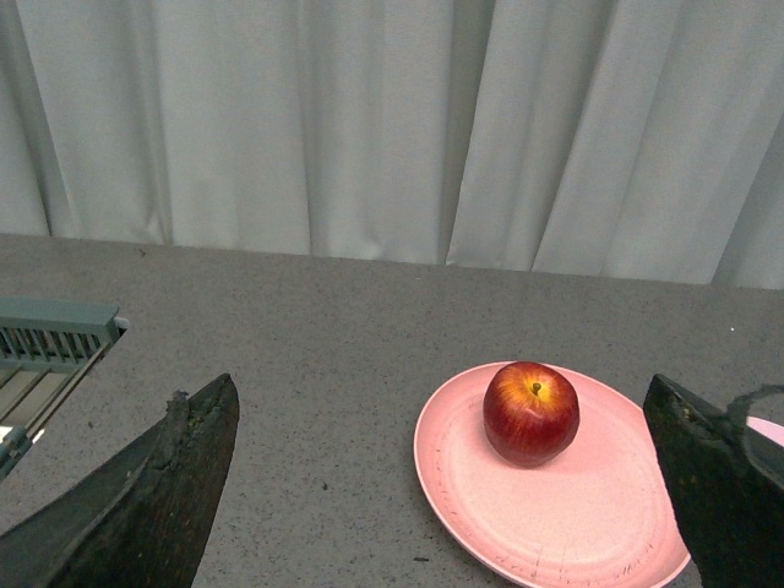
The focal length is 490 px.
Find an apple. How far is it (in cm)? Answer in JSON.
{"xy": [529, 413], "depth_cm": 38.1}
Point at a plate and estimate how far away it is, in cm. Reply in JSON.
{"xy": [551, 516], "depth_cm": 37.8}
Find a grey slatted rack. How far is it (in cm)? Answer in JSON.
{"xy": [43, 349], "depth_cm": 57.6}
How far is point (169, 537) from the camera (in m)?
0.07
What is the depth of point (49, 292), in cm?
61.1
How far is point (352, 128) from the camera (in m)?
0.62
